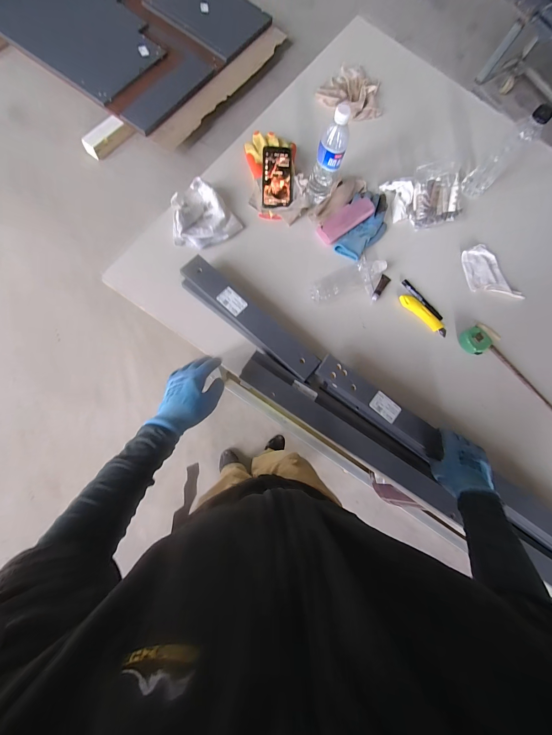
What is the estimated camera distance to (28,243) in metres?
1.512

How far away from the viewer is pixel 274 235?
76.7 centimetres

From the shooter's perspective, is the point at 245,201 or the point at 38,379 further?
the point at 38,379

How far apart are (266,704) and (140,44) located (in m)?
2.825

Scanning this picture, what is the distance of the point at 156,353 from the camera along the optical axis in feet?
4.690

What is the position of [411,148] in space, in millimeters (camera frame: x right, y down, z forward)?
(421, -680, 898)

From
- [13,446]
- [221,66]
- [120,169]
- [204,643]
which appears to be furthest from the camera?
[221,66]

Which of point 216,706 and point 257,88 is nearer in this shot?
point 216,706

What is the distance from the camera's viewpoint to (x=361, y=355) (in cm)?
72.3

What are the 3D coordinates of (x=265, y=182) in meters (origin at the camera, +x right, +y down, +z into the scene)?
(-0.028, -0.484, 0.759)

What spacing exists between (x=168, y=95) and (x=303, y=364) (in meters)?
1.993

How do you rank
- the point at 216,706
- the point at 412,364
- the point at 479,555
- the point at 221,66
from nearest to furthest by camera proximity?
the point at 216,706, the point at 479,555, the point at 412,364, the point at 221,66

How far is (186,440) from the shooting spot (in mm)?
1337

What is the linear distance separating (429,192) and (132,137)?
1674 mm

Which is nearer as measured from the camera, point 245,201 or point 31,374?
point 245,201

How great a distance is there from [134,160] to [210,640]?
2097mm

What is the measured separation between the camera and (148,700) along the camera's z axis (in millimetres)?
154

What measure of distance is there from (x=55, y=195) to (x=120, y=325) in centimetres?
86.4

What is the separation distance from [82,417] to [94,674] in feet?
4.835

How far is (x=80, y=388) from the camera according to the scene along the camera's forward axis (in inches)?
54.94

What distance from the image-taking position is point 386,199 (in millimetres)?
840

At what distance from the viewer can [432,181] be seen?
0.786m

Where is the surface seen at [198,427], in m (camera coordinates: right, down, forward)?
(-0.356, 0.275, 1.326)
